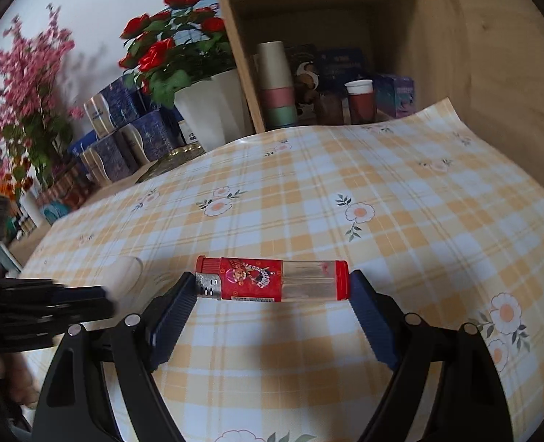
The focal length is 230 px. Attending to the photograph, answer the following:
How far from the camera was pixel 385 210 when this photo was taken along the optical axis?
21.1 centimetres

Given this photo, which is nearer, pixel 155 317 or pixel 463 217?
pixel 155 317

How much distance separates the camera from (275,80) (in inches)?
15.34

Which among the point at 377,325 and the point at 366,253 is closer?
the point at 377,325

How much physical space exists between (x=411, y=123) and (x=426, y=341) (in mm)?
476

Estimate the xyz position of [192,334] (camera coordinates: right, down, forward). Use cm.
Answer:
(-6.3, 9.1, 15.6)

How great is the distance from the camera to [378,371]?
10.5 centimetres

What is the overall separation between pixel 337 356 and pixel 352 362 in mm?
11

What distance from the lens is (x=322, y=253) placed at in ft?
0.63

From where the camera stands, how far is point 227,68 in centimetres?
37.3

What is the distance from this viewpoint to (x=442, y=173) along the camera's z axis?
0.767 feet

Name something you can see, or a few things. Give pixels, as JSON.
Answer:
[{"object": "wooden shelf", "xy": [397, 28]}]

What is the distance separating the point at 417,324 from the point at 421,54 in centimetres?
58.2

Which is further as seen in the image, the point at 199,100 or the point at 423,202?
the point at 199,100

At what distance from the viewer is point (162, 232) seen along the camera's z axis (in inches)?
10.86

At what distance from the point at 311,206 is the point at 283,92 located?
0.985 feet

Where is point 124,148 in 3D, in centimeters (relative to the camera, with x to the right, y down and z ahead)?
(-49.7, -24.1, 61.1)

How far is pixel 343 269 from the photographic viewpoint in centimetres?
11.7
